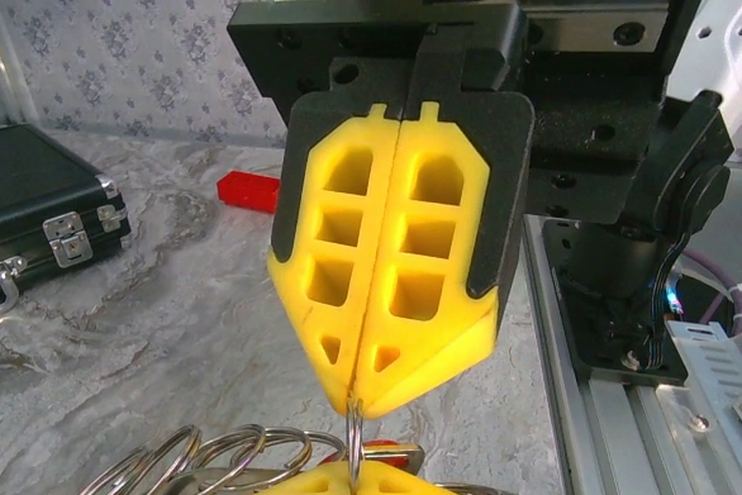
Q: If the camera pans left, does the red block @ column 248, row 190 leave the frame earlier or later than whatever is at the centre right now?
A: later
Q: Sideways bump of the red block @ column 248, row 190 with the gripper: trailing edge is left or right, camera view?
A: right
